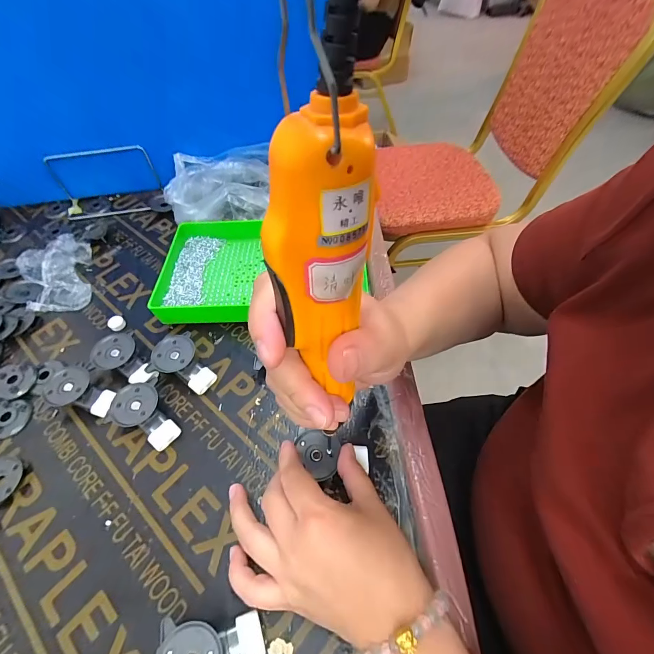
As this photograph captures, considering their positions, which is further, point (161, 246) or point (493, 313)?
point (161, 246)

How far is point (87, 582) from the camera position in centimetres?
27.4

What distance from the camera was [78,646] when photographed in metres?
0.252

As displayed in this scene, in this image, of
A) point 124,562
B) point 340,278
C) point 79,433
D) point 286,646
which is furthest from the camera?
point 79,433

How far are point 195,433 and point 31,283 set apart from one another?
1.086 feet

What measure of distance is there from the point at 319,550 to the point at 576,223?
295 mm

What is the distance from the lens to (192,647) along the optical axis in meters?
0.230

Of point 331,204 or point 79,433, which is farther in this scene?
point 79,433

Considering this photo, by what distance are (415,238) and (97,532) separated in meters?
0.917

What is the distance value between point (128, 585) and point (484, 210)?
3.438 feet

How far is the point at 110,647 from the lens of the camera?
25.0cm

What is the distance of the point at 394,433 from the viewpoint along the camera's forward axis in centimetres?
32.9

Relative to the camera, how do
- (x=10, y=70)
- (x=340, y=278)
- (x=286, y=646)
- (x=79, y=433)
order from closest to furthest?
1. (x=340, y=278)
2. (x=286, y=646)
3. (x=79, y=433)
4. (x=10, y=70)

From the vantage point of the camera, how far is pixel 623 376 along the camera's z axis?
20.1cm

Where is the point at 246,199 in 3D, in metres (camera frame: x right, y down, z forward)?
(-0.108, -0.169, 0.465)

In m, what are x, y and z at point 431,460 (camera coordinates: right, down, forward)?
(0.091, 0.117, 0.309)

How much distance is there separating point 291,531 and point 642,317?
250 millimetres

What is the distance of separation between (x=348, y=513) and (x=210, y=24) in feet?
1.568

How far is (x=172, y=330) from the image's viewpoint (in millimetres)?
413

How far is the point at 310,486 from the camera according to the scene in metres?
0.246

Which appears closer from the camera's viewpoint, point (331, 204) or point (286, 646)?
point (331, 204)

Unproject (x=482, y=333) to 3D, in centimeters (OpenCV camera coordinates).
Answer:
(16.2, 0.6, 36.6)

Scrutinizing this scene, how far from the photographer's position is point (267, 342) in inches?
6.46
